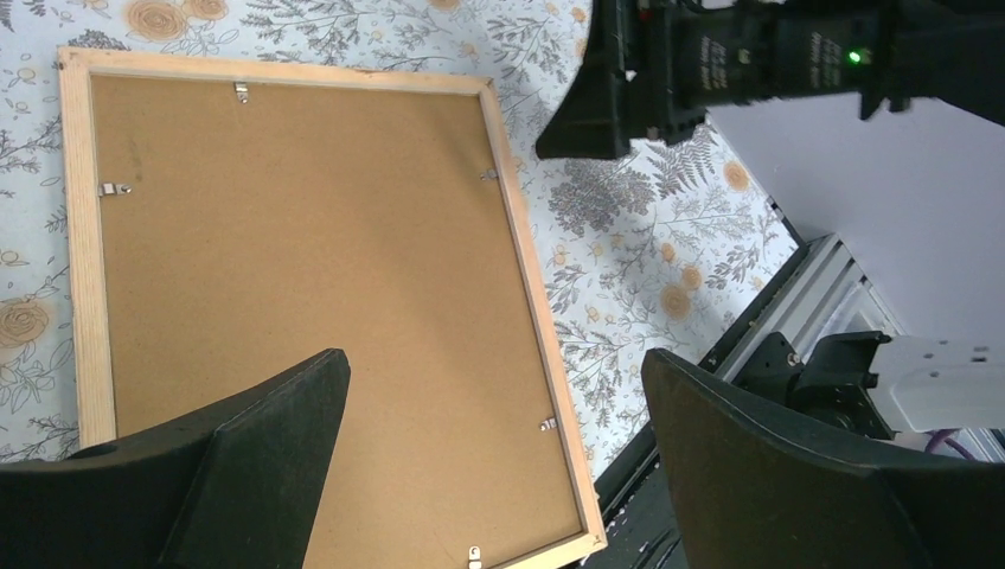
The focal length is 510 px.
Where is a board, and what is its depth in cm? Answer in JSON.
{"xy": [315, 230], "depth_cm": 40.6}
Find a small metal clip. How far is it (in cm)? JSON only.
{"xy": [109, 189], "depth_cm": 35.4}
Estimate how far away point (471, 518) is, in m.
0.394
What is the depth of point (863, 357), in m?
0.421
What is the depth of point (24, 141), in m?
0.342
